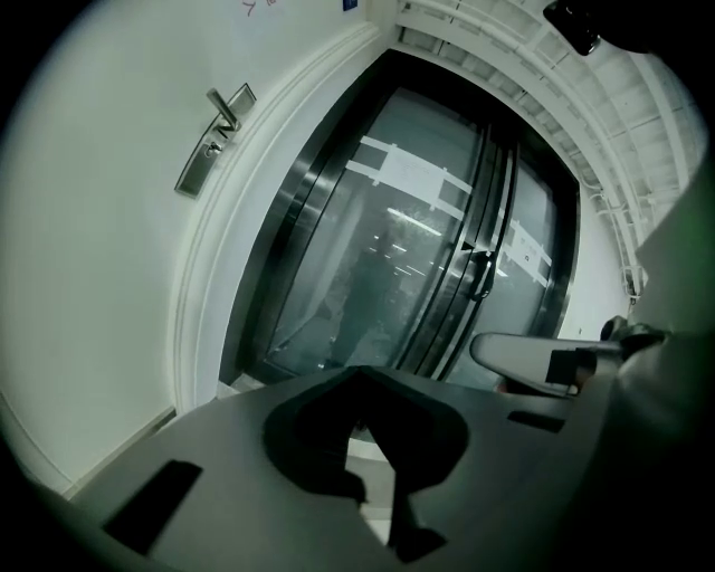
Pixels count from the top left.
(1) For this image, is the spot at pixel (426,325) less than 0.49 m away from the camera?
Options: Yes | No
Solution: No
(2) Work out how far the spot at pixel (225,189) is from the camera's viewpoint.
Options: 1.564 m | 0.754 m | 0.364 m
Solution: 0.364 m
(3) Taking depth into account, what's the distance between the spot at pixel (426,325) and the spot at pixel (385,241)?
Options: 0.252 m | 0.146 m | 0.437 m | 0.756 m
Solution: 0.437 m
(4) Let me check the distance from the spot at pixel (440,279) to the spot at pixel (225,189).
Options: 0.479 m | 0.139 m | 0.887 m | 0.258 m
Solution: 0.887 m
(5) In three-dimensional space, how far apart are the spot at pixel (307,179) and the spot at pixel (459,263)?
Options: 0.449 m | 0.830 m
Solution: 0.830 m
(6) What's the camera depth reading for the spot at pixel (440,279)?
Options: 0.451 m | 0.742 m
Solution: 0.742 m
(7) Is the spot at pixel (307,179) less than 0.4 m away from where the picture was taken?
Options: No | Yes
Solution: No
